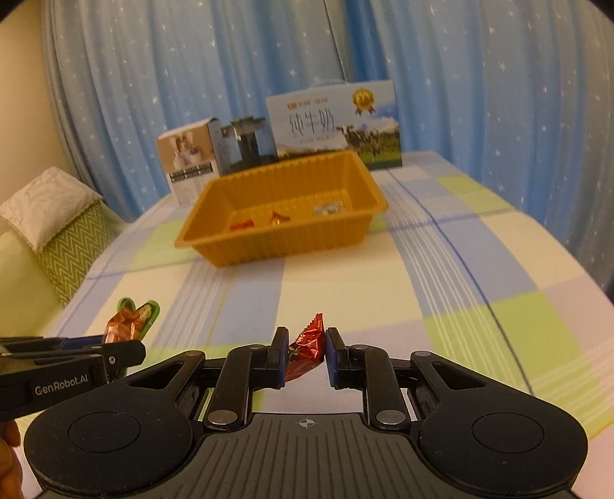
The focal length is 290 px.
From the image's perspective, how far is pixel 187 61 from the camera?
74.8 cm

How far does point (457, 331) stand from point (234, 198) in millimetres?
429

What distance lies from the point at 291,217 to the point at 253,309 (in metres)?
0.206

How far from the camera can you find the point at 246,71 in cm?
73.5

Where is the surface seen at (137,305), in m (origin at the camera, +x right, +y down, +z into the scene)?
(-0.241, 0.057, 0.356)

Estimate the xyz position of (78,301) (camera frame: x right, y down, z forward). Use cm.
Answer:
(-41.4, 6.5, 39.3)

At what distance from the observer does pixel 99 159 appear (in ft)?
3.651

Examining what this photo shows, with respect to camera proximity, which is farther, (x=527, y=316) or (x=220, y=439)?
(x=527, y=316)

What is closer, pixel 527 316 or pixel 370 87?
pixel 527 316

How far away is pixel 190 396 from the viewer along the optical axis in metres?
0.072

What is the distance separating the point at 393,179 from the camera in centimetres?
54.3

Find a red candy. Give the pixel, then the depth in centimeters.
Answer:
(307, 346), 13.4 centimeters

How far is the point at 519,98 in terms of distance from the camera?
1.728 feet

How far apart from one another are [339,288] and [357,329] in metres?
0.064

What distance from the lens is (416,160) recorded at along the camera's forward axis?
63.1cm

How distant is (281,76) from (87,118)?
104.9 centimetres

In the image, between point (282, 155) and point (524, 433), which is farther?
point (282, 155)

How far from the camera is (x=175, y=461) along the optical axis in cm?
4.0
